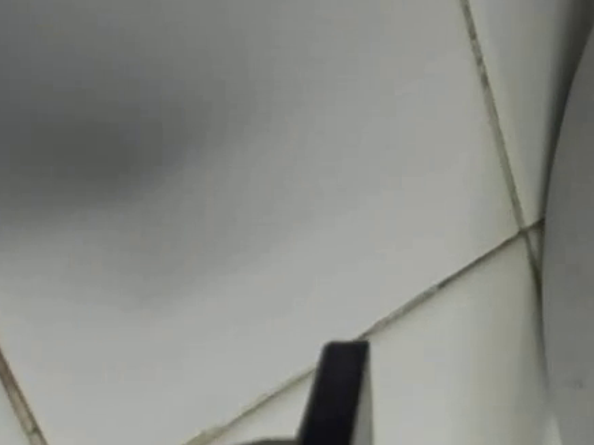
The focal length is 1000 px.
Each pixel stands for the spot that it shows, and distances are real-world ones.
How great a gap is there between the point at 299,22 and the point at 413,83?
0.03 m

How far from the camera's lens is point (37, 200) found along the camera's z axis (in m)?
0.16

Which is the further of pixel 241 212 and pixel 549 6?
pixel 549 6

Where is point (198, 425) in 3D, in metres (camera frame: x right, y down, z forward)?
(-0.017, 0.036, 0.179)

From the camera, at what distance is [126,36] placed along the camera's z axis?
0.545 ft

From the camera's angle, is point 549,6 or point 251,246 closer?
point 251,246

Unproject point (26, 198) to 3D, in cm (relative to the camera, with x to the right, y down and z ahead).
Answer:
(-4.0, -0.4, 16.0)

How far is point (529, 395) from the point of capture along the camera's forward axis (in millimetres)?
226

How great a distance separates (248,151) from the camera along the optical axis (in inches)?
7.10

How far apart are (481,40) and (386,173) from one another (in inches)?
1.46

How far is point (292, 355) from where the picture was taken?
18.9 centimetres

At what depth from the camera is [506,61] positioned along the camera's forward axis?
0.696ft

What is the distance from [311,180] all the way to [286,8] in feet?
0.10

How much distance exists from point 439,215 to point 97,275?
73mm

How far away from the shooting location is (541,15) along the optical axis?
0.22 metres

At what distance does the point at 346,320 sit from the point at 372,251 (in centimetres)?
1.5

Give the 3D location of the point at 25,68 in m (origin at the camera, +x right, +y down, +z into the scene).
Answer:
(-0.040, -0.023, 0.158)

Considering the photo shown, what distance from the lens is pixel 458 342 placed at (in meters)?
0.21

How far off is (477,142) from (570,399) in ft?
0.20

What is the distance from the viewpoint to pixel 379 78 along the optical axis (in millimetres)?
194
